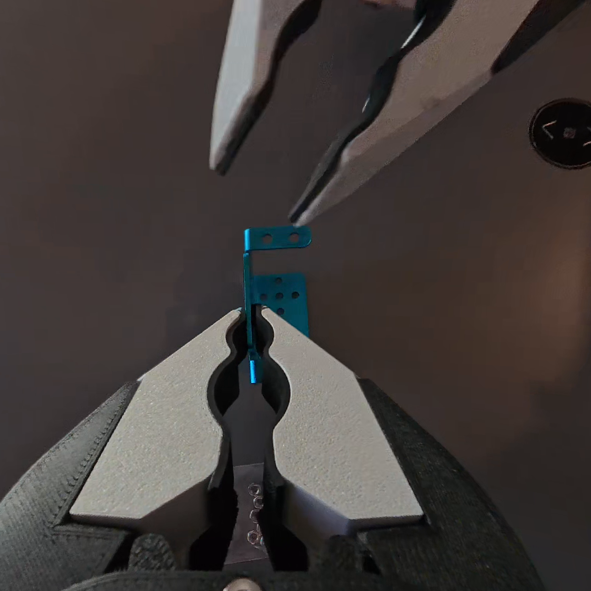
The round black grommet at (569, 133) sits 20 cm from the camera.
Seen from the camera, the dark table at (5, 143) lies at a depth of 19 cm.
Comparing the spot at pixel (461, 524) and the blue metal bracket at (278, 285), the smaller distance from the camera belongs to the spot at pixel (461, 524).
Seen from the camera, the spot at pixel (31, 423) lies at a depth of 15 cm.
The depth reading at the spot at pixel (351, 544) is 6 cm.
